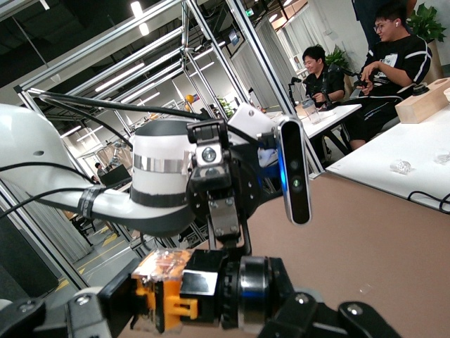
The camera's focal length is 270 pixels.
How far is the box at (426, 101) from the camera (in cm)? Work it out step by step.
Actual span ≈ 9.6 cm
Opposite edges: (422, 94), (433, 113)
Apparent span = √((433 − 422)² + (113 − 94)²) = 22 px
Depth = focal length × actual span / apparent span = 270 × 9.6 / 22 = 117.8 cm
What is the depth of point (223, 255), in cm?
13.8
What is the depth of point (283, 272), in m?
0.133
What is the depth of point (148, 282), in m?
0.123
